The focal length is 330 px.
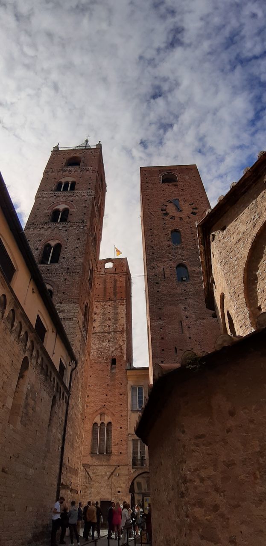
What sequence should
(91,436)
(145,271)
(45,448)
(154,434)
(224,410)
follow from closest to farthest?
(224,410)
(154,434)
(45,448)
(145,271)
(91,436)

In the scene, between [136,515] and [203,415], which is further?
[136,515]

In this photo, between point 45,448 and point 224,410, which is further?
point 45,448

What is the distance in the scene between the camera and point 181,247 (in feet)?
55.8

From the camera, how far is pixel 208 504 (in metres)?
3.67

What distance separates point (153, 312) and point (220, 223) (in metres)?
7.25

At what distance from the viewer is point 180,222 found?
18203 mm

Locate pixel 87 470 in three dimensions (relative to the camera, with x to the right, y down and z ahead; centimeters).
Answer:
(-274, 1186, 1962)

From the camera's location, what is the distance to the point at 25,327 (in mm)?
8992

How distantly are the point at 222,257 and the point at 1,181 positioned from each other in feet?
17.9

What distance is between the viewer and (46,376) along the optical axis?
1077 cm

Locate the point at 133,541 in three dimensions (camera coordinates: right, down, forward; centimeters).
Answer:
(0, 906, 1101)

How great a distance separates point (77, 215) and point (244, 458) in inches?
767

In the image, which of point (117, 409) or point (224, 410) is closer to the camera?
point (224, 410)

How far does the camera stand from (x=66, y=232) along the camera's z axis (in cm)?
2028

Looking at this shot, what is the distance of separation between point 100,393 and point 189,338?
11.9 meters

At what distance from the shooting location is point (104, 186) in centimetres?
3158

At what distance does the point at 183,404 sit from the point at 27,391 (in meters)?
6.11

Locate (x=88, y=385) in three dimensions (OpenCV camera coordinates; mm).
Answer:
(-3165, 8048, 23281)

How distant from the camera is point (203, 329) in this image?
45.0 ft

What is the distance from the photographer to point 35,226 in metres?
20.8

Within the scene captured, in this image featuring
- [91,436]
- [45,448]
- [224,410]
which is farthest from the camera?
[91,436]

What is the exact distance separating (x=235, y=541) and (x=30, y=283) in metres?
8.27
